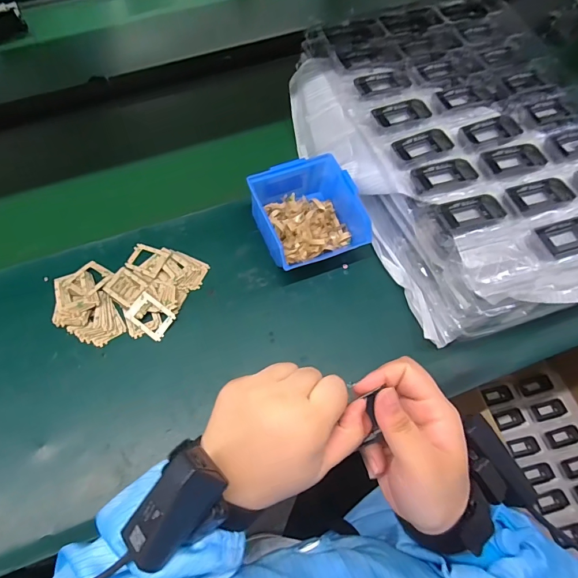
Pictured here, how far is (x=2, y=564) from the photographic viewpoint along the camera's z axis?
32.6cm

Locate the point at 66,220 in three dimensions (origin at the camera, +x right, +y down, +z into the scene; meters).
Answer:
(-0.418, -0.126, 0.688)

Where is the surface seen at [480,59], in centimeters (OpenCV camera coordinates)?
(25.9, -31.4, 60.4)

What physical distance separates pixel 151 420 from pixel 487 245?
1.373 ft

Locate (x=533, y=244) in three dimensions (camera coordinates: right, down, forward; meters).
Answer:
(0.262, -0.044, 0.457)

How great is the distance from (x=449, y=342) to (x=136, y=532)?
15.51 inches

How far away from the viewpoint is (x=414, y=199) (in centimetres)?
47.8

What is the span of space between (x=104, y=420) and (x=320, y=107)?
20.15 inches

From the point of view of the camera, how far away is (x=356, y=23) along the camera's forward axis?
2.084 ft

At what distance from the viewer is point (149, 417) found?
40.6 centimetres

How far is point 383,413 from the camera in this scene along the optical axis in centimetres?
25.5

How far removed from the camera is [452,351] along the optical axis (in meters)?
0.473

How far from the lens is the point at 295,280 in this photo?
0.507 meters

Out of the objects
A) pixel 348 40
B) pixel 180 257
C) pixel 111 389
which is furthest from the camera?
pixel 348 40

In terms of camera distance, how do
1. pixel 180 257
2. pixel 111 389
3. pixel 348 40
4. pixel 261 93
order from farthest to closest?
pixel 261 93 > pixel 348 40 > pixel 180 257 > pixel 111 389

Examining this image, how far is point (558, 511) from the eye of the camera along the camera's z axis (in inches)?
31.38

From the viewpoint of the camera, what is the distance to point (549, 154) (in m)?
0.520

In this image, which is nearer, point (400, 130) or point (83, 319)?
point (83, 319)

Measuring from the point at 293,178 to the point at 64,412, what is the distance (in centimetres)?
41.3

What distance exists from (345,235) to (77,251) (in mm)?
361

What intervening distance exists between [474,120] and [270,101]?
0.363 m

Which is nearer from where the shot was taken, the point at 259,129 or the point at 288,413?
the point at 288,413

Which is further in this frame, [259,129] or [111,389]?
[259,129]
